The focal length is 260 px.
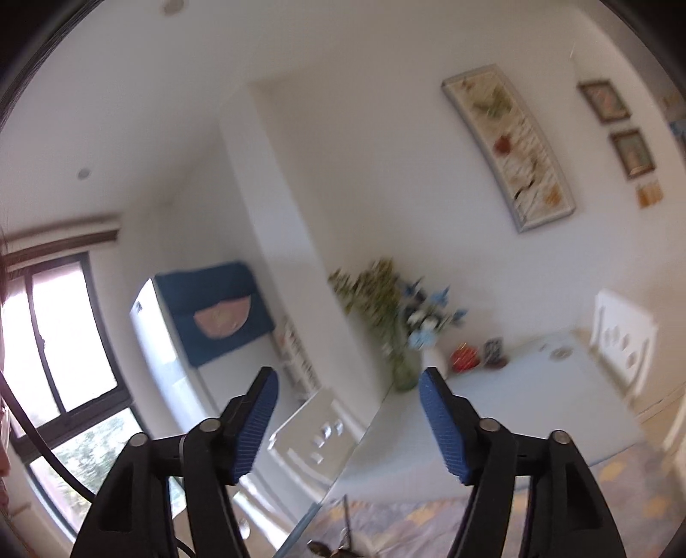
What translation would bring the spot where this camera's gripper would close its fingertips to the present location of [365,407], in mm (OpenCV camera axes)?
(85, 381, 888)

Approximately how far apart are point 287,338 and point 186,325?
1.440ft

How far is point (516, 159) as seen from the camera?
698 millimetres

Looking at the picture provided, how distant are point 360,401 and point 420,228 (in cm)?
71.6

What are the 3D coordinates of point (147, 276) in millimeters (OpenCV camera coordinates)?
(-1338, -196, 1420)

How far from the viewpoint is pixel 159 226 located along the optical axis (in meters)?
1.538

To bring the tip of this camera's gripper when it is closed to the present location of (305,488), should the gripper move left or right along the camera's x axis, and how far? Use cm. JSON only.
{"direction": "left", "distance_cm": 11.9}

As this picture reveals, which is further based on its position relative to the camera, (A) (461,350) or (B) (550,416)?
(A) (461,350)

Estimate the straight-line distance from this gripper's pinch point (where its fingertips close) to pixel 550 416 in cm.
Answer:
65.6

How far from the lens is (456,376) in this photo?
919 mm

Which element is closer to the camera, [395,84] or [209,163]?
[395,84]

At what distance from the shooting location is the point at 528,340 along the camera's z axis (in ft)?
2.811

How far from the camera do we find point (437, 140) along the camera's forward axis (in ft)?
2.676

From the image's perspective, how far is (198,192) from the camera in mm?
1416

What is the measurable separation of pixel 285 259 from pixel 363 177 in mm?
457

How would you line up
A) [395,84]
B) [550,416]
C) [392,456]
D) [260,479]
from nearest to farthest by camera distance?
[550,416] → [392,456] → [395,84] → [260,479]

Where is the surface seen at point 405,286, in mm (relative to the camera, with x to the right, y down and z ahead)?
(229, -70, 971)

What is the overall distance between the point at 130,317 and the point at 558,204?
7.405 ft

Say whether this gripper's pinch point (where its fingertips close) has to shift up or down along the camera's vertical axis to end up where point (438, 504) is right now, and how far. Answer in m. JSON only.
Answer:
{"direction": "down", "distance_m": 0.368}

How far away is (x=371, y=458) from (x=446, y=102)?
4.166 feet

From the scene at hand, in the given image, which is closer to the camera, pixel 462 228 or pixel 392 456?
pixel 392 456

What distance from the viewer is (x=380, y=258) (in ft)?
3.342

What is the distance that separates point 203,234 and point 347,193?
3.316 feet

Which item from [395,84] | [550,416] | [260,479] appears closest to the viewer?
[550,416]

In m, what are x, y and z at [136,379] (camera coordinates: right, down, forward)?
(-1.278, 0.454, 1.203)

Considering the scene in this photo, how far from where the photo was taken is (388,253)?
100.5cm

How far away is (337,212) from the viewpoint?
3.436 ft
